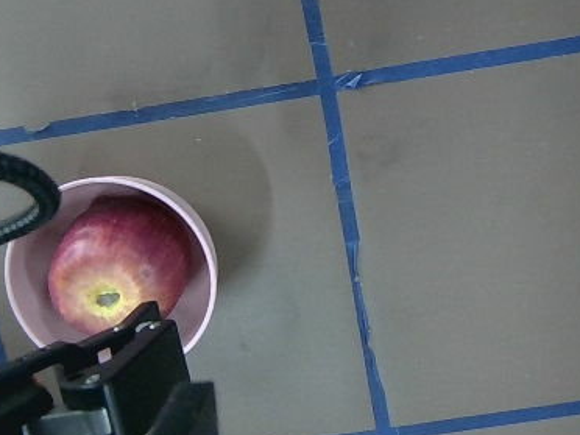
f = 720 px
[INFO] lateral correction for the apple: left
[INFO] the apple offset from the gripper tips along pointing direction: 9 inches
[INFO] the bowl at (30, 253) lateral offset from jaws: left by 9 inches
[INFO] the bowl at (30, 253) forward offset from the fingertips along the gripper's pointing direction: 10 inches
